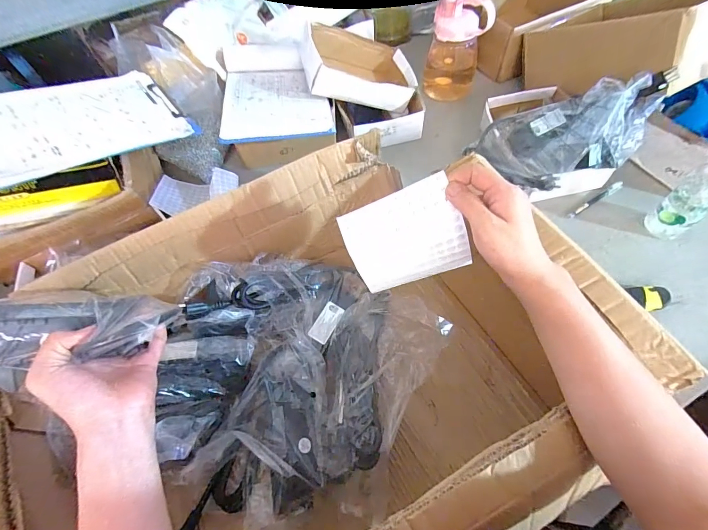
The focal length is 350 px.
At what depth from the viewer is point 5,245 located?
0.603m

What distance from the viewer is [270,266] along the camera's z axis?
1.731ft

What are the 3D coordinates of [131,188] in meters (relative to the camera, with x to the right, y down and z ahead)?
(-0.391, -0.134, 0.619)

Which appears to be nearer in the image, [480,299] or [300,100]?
[480,299]

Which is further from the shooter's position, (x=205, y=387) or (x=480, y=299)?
(x=480, y=299)

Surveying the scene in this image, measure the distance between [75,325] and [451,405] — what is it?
44.9cm

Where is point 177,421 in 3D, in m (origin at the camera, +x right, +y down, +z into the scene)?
(-0.209, 0.186, 0.417)

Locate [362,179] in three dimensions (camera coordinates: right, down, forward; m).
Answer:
(0.014, -0.139, 0.570)

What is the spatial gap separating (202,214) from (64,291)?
0.628 feet

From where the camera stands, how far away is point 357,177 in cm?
56.6

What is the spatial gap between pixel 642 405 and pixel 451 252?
8.26 inches

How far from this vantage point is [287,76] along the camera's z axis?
31.59 inches

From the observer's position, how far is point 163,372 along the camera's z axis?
1.490ft

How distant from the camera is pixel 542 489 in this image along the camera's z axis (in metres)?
0.331

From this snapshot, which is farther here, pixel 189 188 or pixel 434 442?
pixel 189 188

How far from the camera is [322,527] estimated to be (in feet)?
1.378

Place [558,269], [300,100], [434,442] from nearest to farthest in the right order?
[558,269], [434,442], [300,100]

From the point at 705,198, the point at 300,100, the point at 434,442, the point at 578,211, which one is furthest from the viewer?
the point at 300,100

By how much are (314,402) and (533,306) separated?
0.275 meters

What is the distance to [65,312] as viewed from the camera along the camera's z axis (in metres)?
0.347

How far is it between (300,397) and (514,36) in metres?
0.882

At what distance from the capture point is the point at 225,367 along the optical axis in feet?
1.566

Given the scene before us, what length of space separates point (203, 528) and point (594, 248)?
729 millimetres
